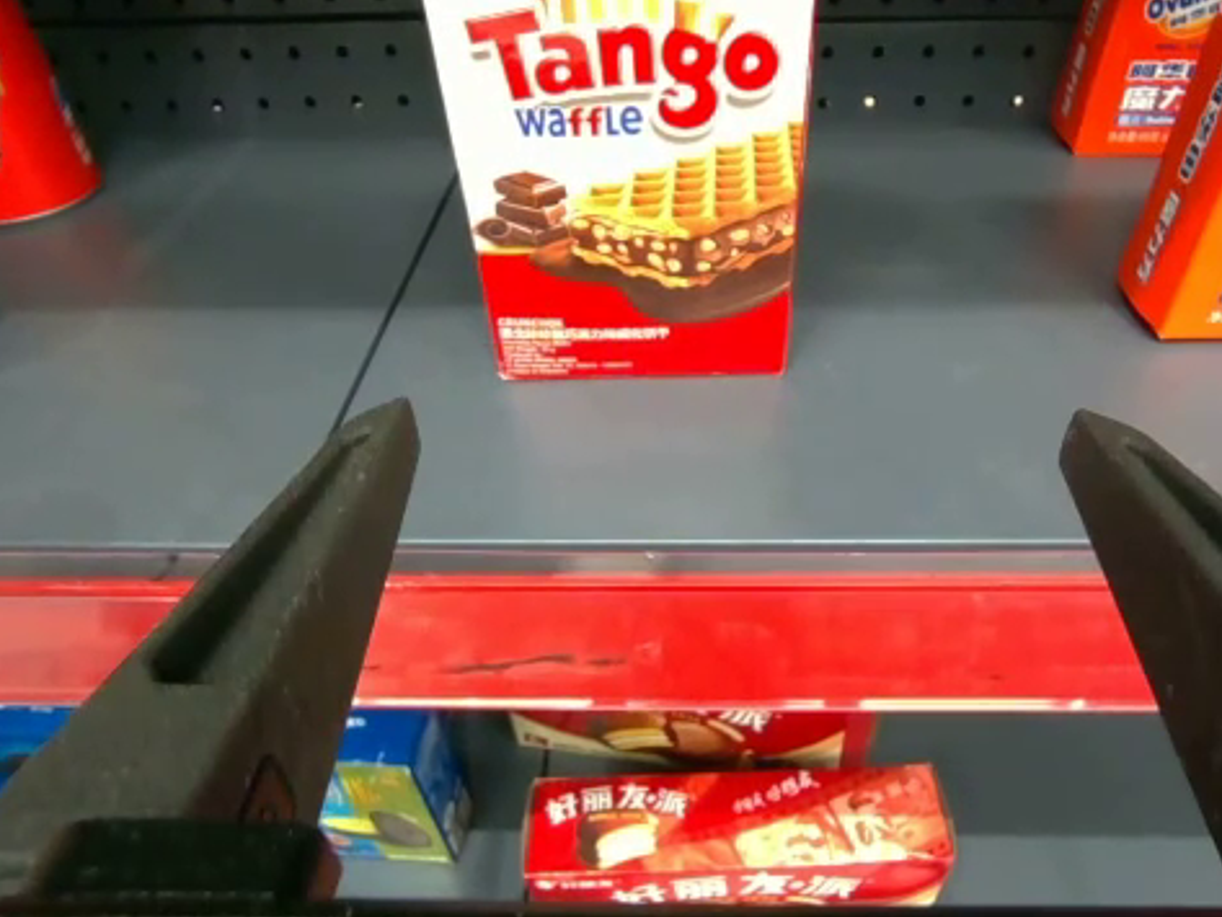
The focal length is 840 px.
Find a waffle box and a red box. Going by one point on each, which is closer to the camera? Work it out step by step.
Waffle box: at (623, 94), depth ≈ 23.5 cm
Red box: at (768, 835), depth ≈ 49.4 cm
Depths: 23.5 < 49.4
Closer: waffle box
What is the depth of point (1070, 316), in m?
0.315
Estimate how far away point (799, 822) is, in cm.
49.8
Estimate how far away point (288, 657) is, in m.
0.081
